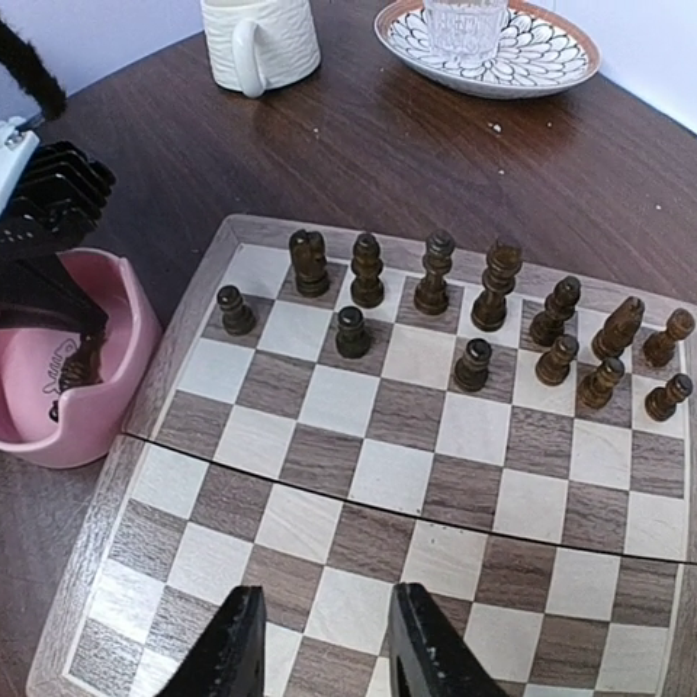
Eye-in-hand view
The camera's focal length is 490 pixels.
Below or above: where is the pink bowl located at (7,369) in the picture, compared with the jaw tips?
above

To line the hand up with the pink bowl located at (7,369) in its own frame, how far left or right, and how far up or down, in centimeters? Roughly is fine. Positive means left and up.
[20, -3]

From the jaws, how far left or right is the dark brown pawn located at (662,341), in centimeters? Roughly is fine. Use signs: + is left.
-16

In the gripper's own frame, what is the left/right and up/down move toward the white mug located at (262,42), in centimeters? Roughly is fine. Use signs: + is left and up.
[5, 17]

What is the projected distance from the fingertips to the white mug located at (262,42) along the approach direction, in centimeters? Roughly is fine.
36

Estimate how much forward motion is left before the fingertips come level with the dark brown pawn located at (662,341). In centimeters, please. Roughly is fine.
12

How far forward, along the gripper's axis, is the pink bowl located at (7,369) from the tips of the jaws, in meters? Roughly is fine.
0.17

